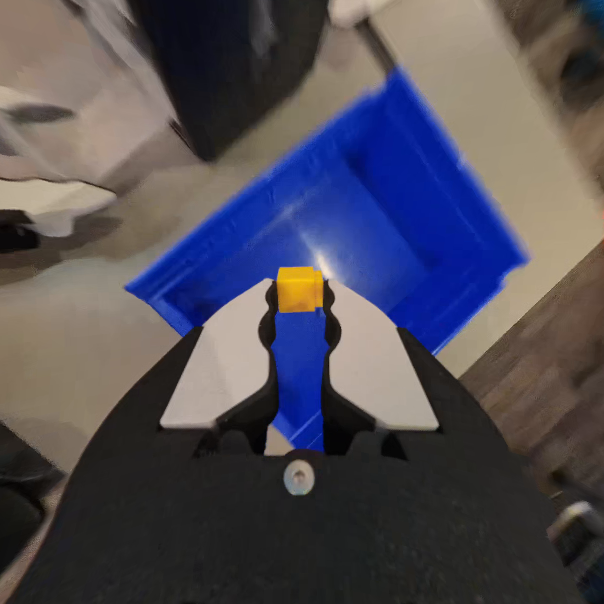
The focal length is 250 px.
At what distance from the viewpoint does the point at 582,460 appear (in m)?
1.28

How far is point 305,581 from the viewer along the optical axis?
3.8cm

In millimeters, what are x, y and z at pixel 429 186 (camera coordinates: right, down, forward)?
(130, -118, 257)

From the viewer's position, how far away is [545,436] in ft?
4.04

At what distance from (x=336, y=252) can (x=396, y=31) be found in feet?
0.92

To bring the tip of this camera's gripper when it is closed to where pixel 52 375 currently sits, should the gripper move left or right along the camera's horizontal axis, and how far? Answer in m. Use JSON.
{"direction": "left", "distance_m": 0.263}

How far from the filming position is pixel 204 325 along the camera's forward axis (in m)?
0.09

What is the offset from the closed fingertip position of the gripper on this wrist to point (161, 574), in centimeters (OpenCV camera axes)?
(-2.0, 5.1, -10.5)

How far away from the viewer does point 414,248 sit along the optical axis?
0.33 meters

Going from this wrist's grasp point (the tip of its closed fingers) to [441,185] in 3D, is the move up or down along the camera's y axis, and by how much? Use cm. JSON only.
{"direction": "up", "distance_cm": 10.4}

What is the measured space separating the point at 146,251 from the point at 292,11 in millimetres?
242

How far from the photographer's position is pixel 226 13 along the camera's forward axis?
149mm

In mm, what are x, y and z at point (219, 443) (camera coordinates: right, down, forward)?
(-21, 36, 64)

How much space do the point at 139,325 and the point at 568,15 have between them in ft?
6.95

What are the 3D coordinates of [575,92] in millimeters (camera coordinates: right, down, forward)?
(1282, -979, 1187)

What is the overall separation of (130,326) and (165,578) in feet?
0.96

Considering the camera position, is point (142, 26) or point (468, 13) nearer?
point (142, 26)

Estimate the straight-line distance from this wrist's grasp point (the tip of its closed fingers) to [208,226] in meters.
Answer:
0.10

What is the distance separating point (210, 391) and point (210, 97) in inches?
8.91

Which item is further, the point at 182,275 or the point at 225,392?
the point at 182,275

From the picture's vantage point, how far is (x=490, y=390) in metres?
1.17

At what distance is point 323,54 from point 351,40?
0.131ft

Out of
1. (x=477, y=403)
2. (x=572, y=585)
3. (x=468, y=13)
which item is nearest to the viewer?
(x=572, y=585)

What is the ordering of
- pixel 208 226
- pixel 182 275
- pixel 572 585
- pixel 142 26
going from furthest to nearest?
pixel 182 275
pixel 208 226
pixel 142 26
pixel 572 585

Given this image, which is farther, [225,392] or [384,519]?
[225,392]

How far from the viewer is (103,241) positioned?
26.8 centimetres

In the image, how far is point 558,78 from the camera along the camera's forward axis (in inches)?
46.02
